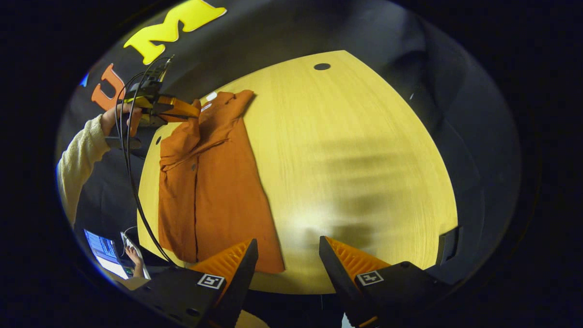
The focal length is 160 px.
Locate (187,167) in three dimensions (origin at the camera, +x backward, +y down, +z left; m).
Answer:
(-0.396, 0.010, 0.314)

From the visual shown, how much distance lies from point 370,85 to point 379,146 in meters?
0.212

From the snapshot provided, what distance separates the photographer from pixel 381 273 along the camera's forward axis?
0.197 feet

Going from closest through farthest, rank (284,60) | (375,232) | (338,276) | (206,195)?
(338,276)
(375,232)
(206,195)
(284,60)

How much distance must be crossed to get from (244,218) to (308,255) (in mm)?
144

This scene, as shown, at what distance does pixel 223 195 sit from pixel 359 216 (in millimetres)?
275

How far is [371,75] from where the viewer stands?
0.331 metres

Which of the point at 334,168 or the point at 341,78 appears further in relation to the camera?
the point at 341,78

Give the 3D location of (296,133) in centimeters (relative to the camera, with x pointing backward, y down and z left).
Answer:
(-32.7, -7.3, -1.1)

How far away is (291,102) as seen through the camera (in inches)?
14.79

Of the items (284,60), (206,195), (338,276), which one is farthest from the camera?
(284,60)

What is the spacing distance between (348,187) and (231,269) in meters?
0.218

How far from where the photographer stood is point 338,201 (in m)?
0.241

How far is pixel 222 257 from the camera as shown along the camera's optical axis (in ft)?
0.313

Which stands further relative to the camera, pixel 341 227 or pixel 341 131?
pixel 341 131

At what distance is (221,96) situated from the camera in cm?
48.9

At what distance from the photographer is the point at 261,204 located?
0.907 ft

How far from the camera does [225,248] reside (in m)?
0.255

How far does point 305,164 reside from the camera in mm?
289

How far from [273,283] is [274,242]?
102mm

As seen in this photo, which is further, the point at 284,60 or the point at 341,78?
the point at 284,60

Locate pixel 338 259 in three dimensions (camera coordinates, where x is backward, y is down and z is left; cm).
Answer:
(-9.5, 8.4, -3.7)

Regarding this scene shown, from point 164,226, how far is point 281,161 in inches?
17.35
